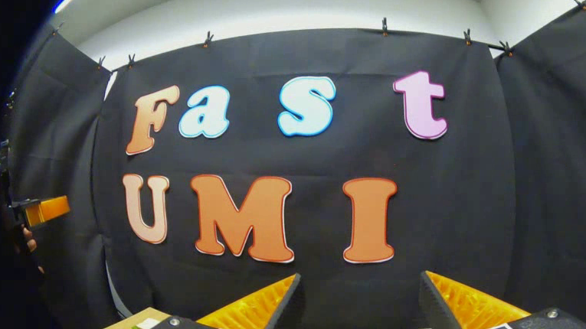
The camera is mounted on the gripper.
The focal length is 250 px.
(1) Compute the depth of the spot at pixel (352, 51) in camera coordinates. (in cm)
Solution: 73.6
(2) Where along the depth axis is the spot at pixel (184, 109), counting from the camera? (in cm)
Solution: 83.2
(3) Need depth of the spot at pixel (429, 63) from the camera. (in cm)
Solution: 67.3
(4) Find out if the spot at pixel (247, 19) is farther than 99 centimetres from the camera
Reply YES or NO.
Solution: YES
